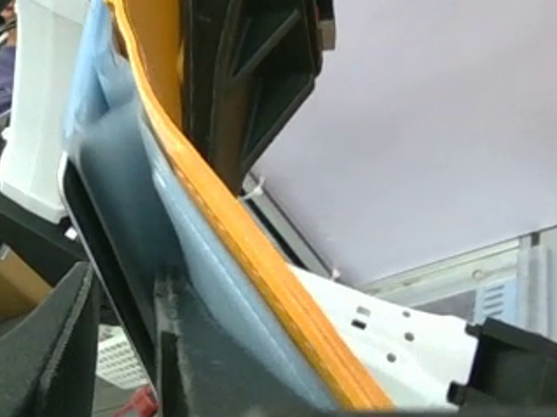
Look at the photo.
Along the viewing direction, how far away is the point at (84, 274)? 13.0 cm.
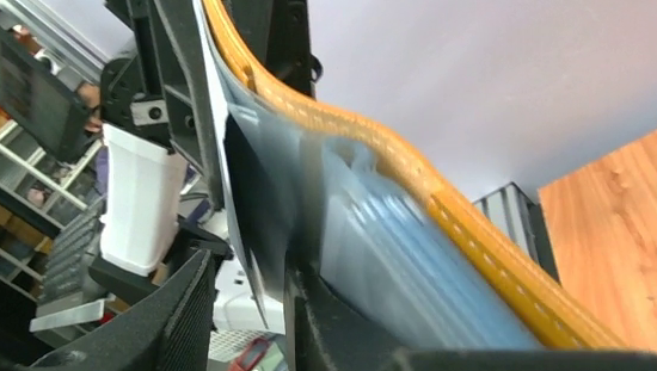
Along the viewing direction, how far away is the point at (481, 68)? 64.1 cm.
